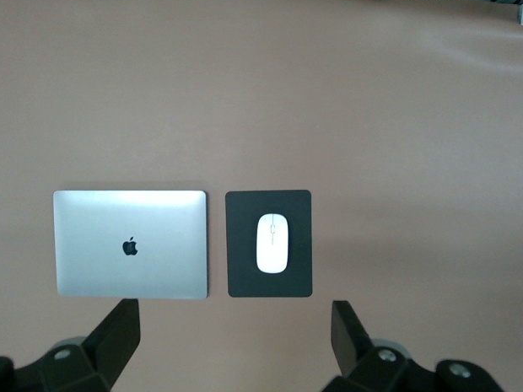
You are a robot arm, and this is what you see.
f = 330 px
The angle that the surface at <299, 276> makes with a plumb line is 89°.
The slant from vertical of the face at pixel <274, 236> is 88°.
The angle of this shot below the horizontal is 86°.
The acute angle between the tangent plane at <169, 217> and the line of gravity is 89°.
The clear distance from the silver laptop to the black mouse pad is 0.038 m.
